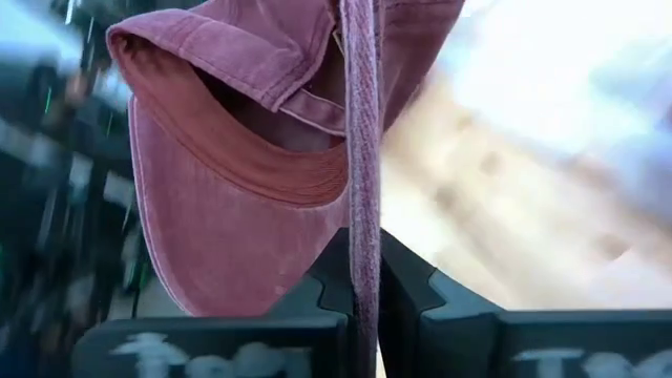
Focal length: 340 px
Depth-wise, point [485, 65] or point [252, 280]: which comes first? Point [252, 280]
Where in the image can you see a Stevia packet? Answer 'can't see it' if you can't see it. can't see it
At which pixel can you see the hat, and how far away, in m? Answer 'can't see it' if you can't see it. [253, 158], 0.148 metres
